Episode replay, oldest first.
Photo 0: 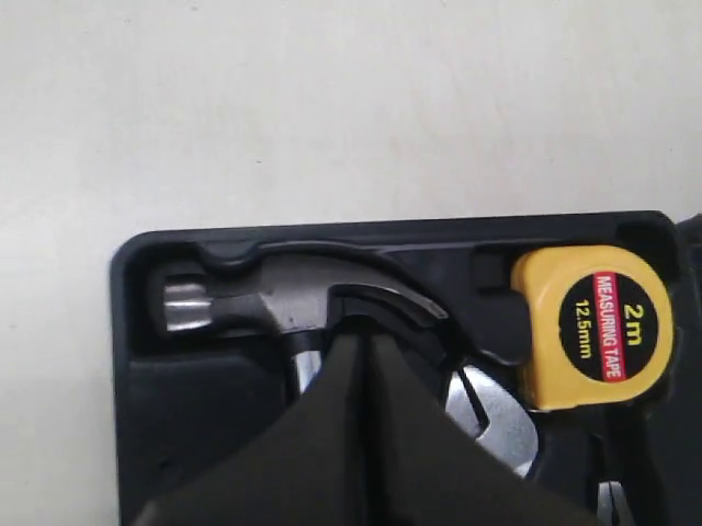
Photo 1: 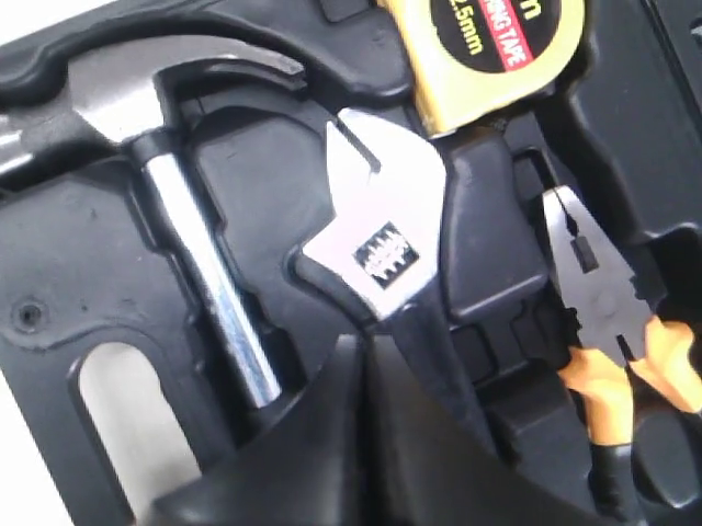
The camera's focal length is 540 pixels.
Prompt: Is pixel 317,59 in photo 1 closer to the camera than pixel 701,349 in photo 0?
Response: Yes

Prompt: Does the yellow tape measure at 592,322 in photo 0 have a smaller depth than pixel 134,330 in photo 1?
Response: No

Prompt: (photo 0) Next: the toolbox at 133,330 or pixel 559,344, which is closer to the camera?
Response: The toolbox at 133,330

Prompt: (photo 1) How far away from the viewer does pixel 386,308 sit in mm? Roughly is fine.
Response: About 172 millimeters

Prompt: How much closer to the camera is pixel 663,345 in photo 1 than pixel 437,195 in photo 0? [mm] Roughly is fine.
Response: 45 millimeters

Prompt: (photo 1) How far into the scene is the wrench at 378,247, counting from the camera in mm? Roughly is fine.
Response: About 172 millimeters

